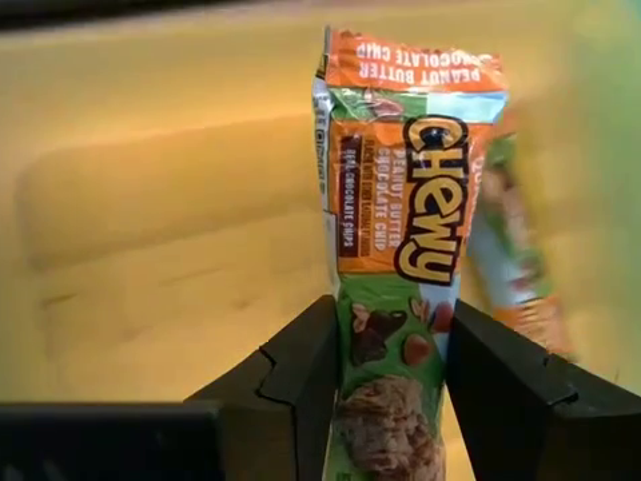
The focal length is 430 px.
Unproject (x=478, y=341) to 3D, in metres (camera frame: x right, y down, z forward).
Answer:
(0.029, 0.019, 0.077)

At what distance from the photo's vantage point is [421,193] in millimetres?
81

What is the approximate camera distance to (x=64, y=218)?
0.597 ft

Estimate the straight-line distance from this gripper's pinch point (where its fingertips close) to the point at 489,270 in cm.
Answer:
10.8

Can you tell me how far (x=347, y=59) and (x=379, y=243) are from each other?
0.038 meters

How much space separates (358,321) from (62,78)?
0.167m

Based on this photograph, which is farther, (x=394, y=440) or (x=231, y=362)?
(x=231, y=362)

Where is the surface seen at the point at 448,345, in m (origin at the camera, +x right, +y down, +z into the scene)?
(0.027, 0.023, 0.091)

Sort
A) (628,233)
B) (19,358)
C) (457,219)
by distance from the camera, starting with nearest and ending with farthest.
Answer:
(457,219) → (19,358) → (628,233)

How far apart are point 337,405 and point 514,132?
6.97 inches

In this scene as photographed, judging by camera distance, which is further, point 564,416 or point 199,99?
point 199,99

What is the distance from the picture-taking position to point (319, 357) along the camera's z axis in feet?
0.248

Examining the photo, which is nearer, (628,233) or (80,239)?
(80,239)

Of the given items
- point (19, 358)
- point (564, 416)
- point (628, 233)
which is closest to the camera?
point (564, 416)

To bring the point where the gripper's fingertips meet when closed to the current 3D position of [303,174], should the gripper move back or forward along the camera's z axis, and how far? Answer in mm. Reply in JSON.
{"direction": "forward", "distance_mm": 87}

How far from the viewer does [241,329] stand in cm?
19.0

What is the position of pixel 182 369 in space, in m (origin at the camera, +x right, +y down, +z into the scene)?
(-0.057, 0.054, 0.185)

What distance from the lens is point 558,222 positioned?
21.2 centimetres

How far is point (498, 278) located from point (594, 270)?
2.55 inches

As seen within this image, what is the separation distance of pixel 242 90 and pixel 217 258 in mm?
74

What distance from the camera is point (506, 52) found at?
213 millimetres

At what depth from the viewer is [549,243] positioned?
0.211 meters

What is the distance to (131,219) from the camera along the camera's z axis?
0.610 feet

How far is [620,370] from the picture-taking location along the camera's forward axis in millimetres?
217

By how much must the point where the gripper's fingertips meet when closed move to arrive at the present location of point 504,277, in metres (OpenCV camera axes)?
(0.065, -0.003, 0.083)

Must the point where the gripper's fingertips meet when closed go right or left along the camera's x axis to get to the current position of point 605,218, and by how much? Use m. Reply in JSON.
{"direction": "right", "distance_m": 0.133}

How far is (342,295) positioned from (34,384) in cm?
15.1
